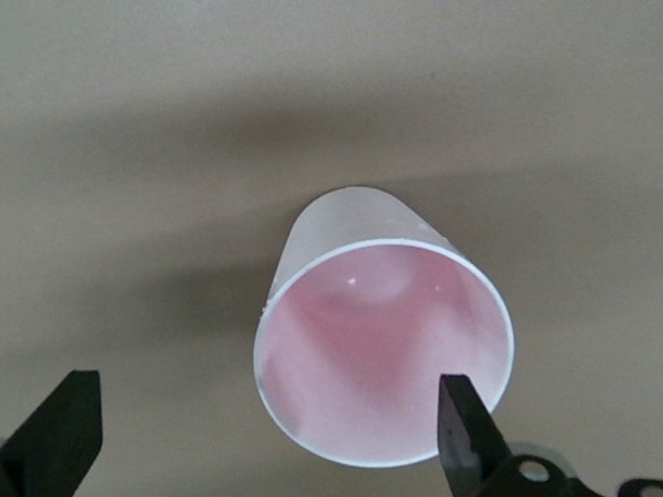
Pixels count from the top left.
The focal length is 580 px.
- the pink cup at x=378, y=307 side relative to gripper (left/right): Right
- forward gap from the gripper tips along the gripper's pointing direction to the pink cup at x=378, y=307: 3 inches
